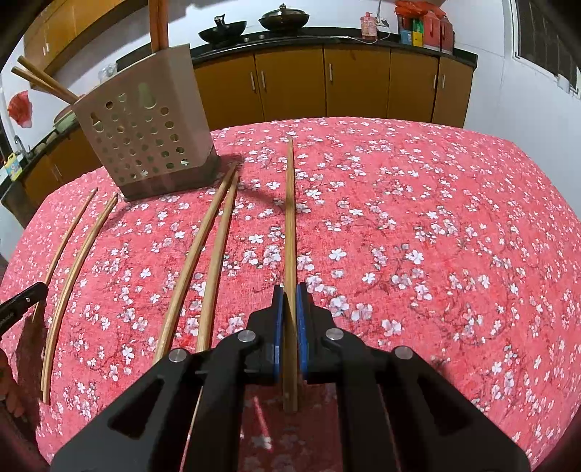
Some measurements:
Q: Depth of the point at column 177, row 214 from the viewer, in centimeters? Reply in plain English.
A: The scene depth at the point at column 177, row 214 is 19.1 cm.
Q: Tell me if the point at column 370, row 169 is farther away than the point at column 334, row 416. Reply YES or NO.
A: YES.
Q: Tell me the distance between the camera and the point at column 248, row 92. Measure in centimeters. Reply in plain English.
A: The point at column 248, row 92 lies at roughly 106.1 cm from the camera.
Q: Of the point at column 442, row 133 and the point at column 445, row 350, which has the smaller depth? Reply in plain English.
A: Of the point at column 442, row 133 and the point at column 445, row 350, the camera is closer to the point at column 445, row 350.
Q: depth from camera for the point at column 207, row 66
Measure in centimeters. Reply in plain English.
A: From where the picture was taken, the point at column 207, row 66 is about 90.5 cm away.
